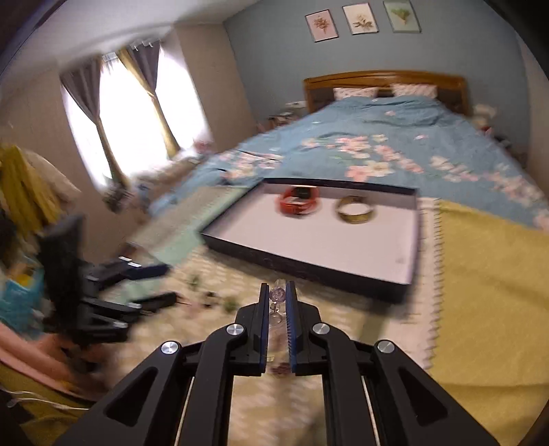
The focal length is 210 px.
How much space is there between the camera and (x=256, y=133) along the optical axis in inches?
110.43

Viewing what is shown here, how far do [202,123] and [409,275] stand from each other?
2643mm

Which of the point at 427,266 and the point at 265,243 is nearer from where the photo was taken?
the point at 427,266

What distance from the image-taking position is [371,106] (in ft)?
4.609

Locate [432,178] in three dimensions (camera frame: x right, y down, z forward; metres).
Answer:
(0.448, -0.170, 0.462)

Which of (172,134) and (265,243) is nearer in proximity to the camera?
(265,243)

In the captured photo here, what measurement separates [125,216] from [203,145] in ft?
4.315

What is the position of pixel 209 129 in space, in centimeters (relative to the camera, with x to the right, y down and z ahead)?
(-80.2, -130.6, 221.5)

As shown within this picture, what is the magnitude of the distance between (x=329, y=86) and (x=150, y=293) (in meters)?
2.388

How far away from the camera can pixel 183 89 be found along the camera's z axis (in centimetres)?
194.6

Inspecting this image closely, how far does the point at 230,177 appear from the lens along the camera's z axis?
867 mm

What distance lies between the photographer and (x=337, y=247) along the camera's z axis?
0.833 ft

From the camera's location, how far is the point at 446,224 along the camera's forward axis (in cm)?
22.3

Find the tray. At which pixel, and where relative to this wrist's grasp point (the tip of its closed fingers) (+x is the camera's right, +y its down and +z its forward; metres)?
[343,274], offset (0.061, -0.003, 0.054)

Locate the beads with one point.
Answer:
[277, 295]

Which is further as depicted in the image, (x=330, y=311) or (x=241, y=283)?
(x=241, y=283)

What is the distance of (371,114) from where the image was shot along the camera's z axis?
3.877 feet

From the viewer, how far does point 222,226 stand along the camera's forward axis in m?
0.353

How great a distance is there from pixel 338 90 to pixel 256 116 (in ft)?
4.467
